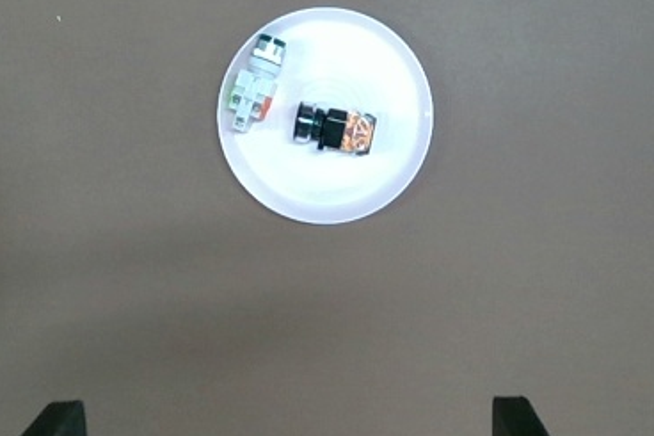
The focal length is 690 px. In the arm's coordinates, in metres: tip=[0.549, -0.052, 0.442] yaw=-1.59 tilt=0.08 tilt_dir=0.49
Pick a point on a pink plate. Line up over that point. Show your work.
Pink plate: pixel (331, 191)
Spot straight below the gripper: (338, 206)
Offset right in the image ≈ -0.006 m
Offset up in the image ≈ 0.013 m
Image right, in the arm's axes = (cos(yaw), sin(yaw)) = (cos(-1.59), sin(-1.59)) = (-0.019, -1.000)
Image up, in the arm's axes = (-sin(yaw), cos(yaw)) = (1.000, -0.019)
Move = offset right × image right + offset up × image up = -0.006 × (-0.019, -1.000) + 0.013 × (1.000, -0.019) = (0.013, 0.006) m
Target = tip + move = (0.549, -0.052) + (0.013, 0.006) = (0.562, -0.046) m
Length of the move = √(0.013² + 0.006²) = 0.014 m
Already lined up (within 0.02 m)? 0.014 < 0.02, so yes
